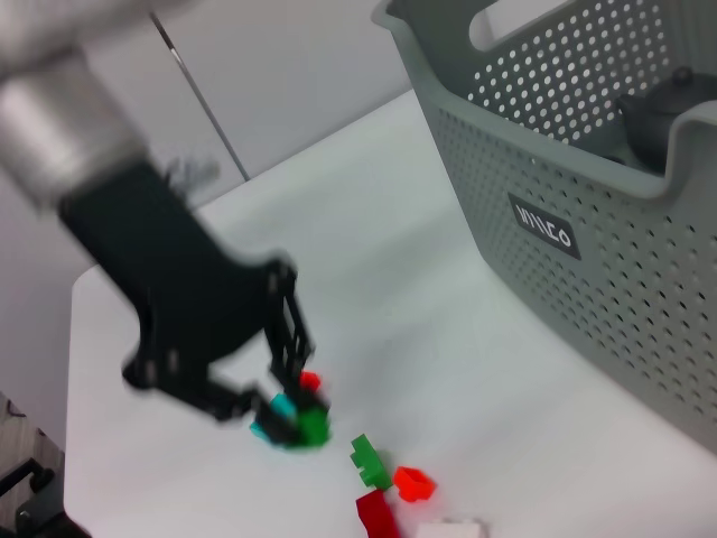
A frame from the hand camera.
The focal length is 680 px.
With the separate tiny red block at pixel (x=415, y=487) as the fixed target, is the grey-green storage bin at pixel (x=623, y=283) moved down or up in the image?
down

In the robot's view, is the separate tiny red block at pixel (x=415, y=487) wider than 1 cm? Write 1 for yes and 0 for no.
1

left or right: which way does the grey-green storage bin at pixel (x=623, y=283) go to reach the small red block at pixel (x=374, y=512)?
left

Please state whether the small red block at pixel (x=374, y=512) is down or up from the grey-green storage bin at pixel (x=623, y=283) in the image frame.
down

Horizontally in the image, is the separate tiny red block at pixel (x=415, y=487) on the left or the right of the grey-green storage bin at pixel (x=623, y=283)?
left

